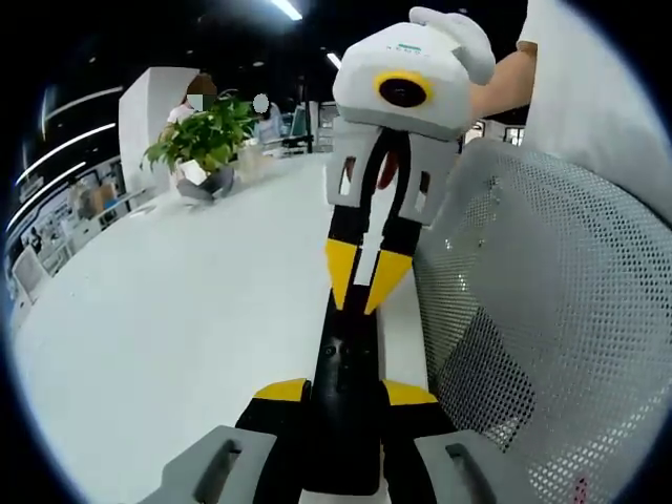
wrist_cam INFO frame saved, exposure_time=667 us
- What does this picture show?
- Two yellow-tipped grippers meet at a long black object above a white table, beside a mesh basket.
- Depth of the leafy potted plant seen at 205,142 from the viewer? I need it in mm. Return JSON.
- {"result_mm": 440}
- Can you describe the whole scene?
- A wide fisheye view shows a white table in an office-like room with a dark ceiling and strip lights. Grippers with yellow tips are at a long black object in the middle, with a perforated basket on the right. A leafy plant stands at the far end of the table, and people are partly visible around the room.
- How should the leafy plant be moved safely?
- Hold it by its pot and keep it upright, rather than pulling on the leaves.
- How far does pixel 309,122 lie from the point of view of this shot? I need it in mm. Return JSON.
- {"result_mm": 1417}
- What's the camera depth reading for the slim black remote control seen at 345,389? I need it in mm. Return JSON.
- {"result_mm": 114}
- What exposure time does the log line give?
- The log line gives an exposure time of 667 us.
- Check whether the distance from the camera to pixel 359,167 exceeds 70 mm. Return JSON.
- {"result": true}
